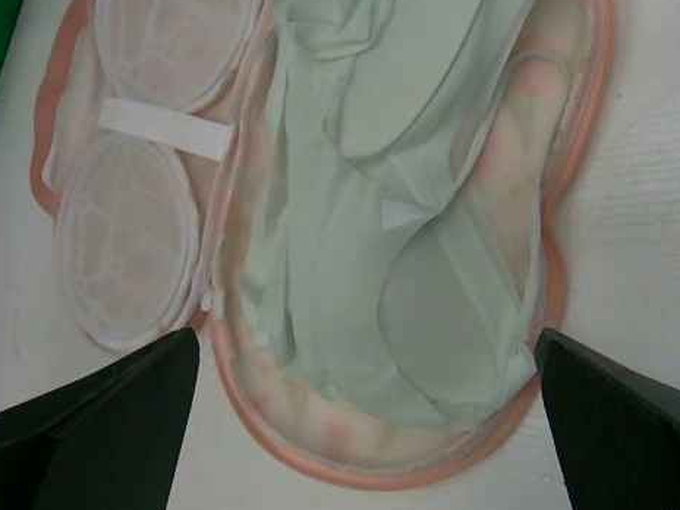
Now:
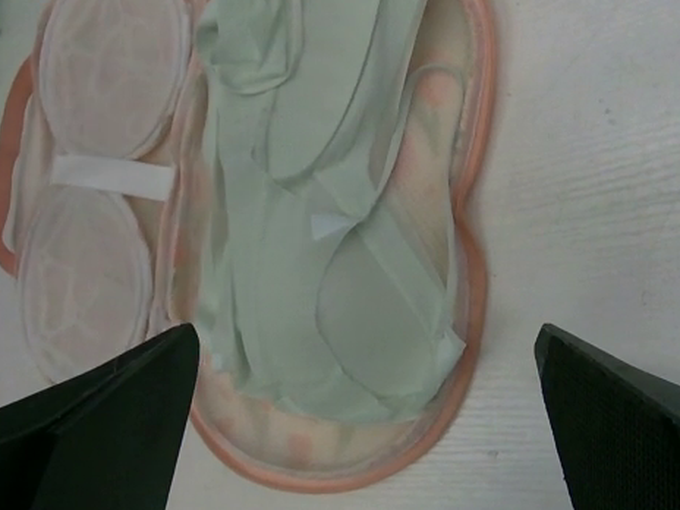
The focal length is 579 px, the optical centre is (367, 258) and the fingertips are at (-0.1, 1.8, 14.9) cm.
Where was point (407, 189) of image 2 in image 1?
[489, 186]
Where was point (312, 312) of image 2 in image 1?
[374, 305]
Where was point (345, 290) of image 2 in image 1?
[411, 288]
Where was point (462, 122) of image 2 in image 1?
[563, 120]
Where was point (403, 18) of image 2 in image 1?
out of view
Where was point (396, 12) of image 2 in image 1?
out of view
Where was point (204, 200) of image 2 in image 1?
[262, 166]
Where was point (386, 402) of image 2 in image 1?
[438, 407]
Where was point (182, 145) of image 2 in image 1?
[243, 104]
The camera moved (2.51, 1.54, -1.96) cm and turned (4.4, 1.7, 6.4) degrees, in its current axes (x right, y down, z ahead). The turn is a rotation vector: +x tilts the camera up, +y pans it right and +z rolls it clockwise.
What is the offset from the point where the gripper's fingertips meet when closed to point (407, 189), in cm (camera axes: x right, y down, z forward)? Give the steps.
Match in image 1: (489, 186)
Lens distortion: small
Corrected for the turn = (489, 186) rotated by (-4.4, -1.7, -6.4) degrees = (464, 219)
Parallax in x = 464 - 407 = 57 px
Pixels from centre = 464 - 367 = 97 px
Depth = (focal length · move right - pixels from centre · move ahead) / parallax = (579 · 2.51 - 97 · (-1.96)) / 57 = (1453.29 - (-190.12)) / 57 = 1643.41 / 57 = 28.8 cm
Right of the camera = (x - centre x) · depth / focal length = (407 - 367) · 28.8 / 579 = 2.0 cm
Down from the camera = (y - centre y) · depth / focal length = (189 - 258) · 28.8 / 579 = -3.4 cm
From the fingertips = (right, down, depth) - fingertips = (2.0, -3.4, 28.8) - (-0.1, 1.8, 14.9) = (2.1, -5.2, 13.9) cm
Between the fingers? no
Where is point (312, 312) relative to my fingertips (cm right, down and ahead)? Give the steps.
Match in image 1: (374, 305)
Lens distortion: small
Corrected for the turn = (374, 305) rotated by (-4.4, -1.7, -6.4) degrees = (365, 350)
Parallax in x = 365 - 312 = 53 px
Pixels from centre = 365 - 367 = -2 px
Depth = (focal length · move right - pixels from centre · move ahead) / parallax = (579 · 2.51 - (-2) · (-1.96)) / 53 = (1453.29 - 3.92) / 53 = 1449.37 / 53 = 27.3 cm
Right of the camera = (x - centre x) · depth / focal length = (312 - 367) · 27.3 / 579 = -2.6 cm
Down from the camera = (y - centre y) · depth / focal length = (312 - 258) · 27.3 / 579 = 2.5 cm
From the fingertips = (right, down, depth) - fingertips = (-2.6, 2.5, 27.3) - (-0.1, 1.8, 14.9) = (-2.5, 0.7, 12.4) cm
Between the fingers? no
